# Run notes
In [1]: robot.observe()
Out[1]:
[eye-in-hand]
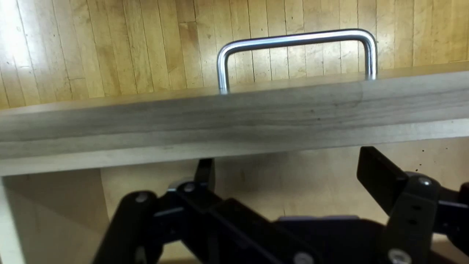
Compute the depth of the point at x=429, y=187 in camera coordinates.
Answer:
From the viewpoint of this photo, the point at x=429, y=187 is 0.114 m away.
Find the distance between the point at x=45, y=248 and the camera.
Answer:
The point at x=45, y=248 lies at roughly 0.172 m from the camera.
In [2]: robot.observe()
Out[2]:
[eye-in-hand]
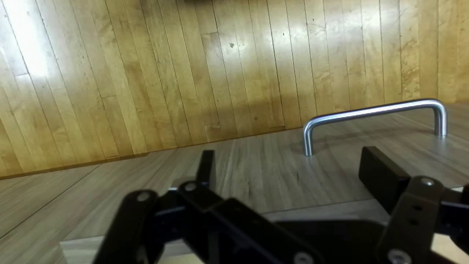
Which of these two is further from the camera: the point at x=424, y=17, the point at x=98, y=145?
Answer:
Comparing how far the point at x=424, y=17 and the point at x=98, y=145 are from the camera, the farther is the point at x=98, y=145.
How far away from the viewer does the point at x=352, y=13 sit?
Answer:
The point at x=352, y=13 is at a depth of 0.856 m.
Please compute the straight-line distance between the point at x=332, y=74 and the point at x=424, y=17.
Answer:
The estimated distance from the point at x=424, y=17 to the point at x=332, y=74 is 0.323 m.
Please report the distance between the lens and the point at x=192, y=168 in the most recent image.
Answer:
The range from the camera to the point at x=192, y=168 in the most recent image is 0.715 m.
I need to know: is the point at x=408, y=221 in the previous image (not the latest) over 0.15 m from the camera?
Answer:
No
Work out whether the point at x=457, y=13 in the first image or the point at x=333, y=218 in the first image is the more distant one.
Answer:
Comparing how far the point at x=457, y=13 in the first image and the point at x=333, y=218 in the first image are from the camera, the farther is the point at x=457, y=13 in the first image.
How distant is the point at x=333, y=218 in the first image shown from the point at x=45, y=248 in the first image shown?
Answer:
The segment joining the point at x=45, y=248 in the first image shown and the point at x=333, y=218 in the first image shown has a length of 0.178 m.
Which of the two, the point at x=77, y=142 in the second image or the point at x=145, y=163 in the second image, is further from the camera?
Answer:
Depth comparison of the point at x=77, y=142 in the second image and the point at x=145, y=163 in the second image: the farther is the point at x=77, y=142 in the second image.
